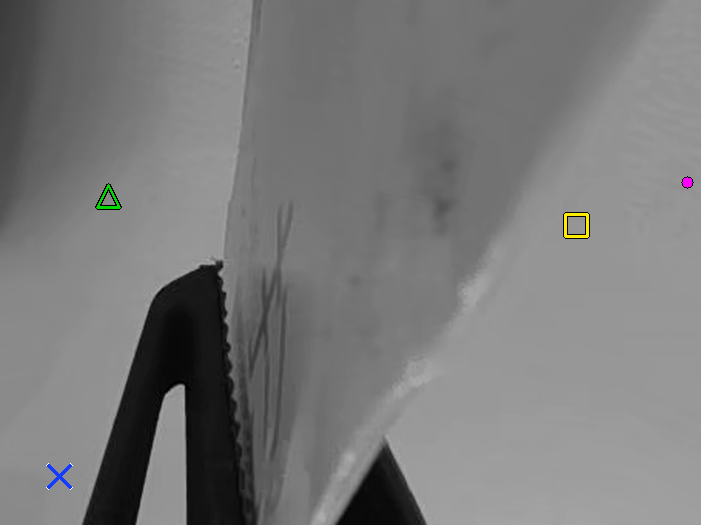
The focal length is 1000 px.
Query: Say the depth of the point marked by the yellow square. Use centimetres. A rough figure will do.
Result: 19 cm
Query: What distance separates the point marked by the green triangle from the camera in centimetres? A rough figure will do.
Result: 19 cm
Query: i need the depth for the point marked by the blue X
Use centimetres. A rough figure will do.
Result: 26 cm
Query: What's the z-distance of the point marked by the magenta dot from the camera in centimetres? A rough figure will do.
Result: 18 cm
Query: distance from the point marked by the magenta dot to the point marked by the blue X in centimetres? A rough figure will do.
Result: 17 cm
